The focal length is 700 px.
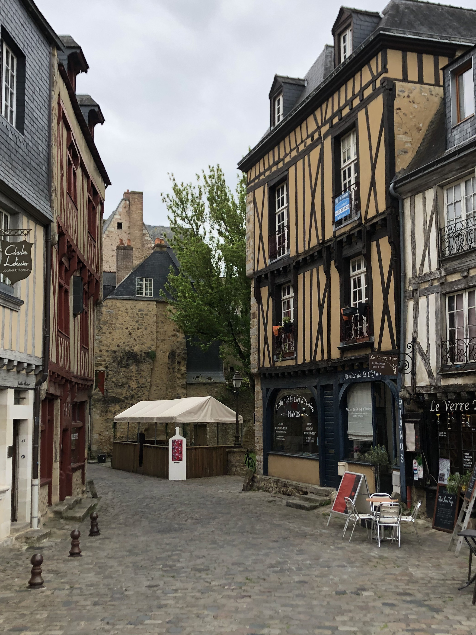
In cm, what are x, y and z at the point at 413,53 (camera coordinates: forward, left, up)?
(1221, -306, 460)

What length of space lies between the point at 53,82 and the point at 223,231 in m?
11.2

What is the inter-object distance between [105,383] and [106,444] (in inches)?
92.9

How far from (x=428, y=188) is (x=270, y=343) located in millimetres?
6694

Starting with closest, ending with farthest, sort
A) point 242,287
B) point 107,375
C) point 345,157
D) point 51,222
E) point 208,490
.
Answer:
point 51,222 → point 345,157 → point 208,490 → point 242,287 → point 107,375

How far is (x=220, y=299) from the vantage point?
21.9 m

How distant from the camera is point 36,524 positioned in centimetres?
1009

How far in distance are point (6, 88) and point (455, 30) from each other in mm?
8073

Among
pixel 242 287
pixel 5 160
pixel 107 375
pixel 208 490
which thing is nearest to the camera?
pixel 5 160

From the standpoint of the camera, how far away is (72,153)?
14079 mm

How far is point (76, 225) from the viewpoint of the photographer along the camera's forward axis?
14.2 m

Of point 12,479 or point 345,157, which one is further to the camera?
point 345,157

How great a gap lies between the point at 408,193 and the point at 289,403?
6.27 meters

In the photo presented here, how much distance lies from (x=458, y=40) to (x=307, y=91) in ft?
17.5

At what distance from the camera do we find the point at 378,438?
12.2m

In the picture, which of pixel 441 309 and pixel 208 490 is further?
pixel 208 490

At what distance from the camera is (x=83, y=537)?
1007 centimetres

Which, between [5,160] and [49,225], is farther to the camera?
[49,225]

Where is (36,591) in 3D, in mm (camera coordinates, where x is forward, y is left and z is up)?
(6783, 1928, -2624)

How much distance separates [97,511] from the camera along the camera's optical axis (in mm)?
13052

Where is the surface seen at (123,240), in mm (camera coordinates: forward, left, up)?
(32461, 5192, 3498)

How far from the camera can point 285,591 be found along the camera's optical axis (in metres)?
6.66

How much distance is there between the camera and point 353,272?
13362 mm
